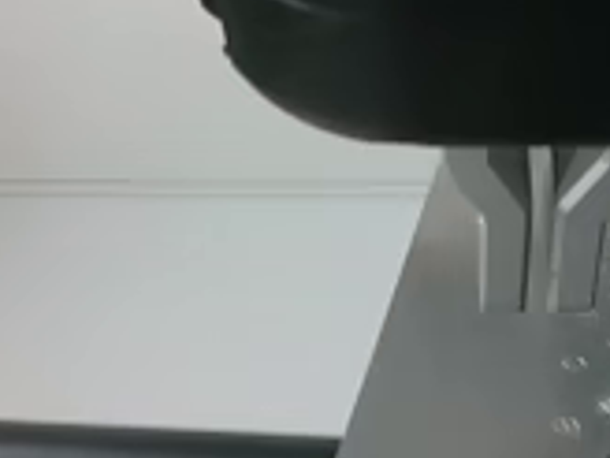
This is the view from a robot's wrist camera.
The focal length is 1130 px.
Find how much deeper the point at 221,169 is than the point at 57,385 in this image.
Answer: about 0.26 meters
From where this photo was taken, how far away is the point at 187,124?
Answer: about 1.59 meters
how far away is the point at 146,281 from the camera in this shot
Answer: about 1.51 meters
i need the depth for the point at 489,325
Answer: about 0.27 meters
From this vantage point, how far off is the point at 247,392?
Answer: about 1.30 meters
